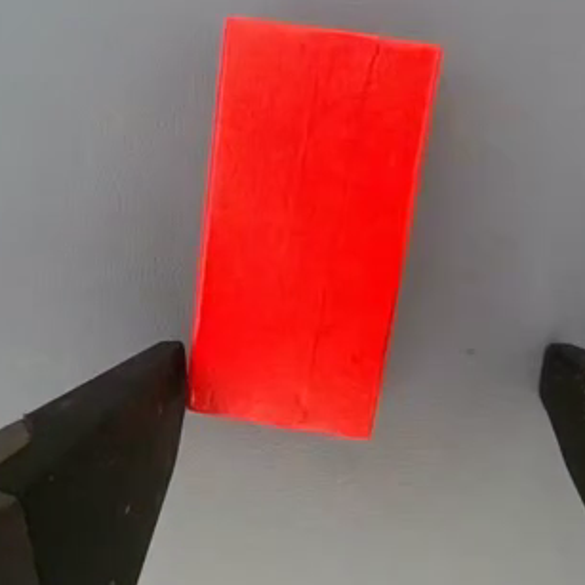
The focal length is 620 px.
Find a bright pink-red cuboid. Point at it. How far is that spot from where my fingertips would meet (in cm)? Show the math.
Where the fingertips would meet: at (369, 378), depth ≈ 11.0 cm
Bright pink-red cuboid: at (311, 225), depth ≈ 8.5 cm
Forward = object depth - fingertip depth = 8.5 - 11.0 = -2.5 cm
Right of the fingertips ≈ -1.0 cm
Down from the fingertips ≈ -2.5 cm
Total distance = √(forward² + right² + down²) = √((-2.5)² + (-1.0)² + (-2.5)²) = 3.7 cm
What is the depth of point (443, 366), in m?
0.107
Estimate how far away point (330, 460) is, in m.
0.113
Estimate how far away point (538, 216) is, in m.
0.100
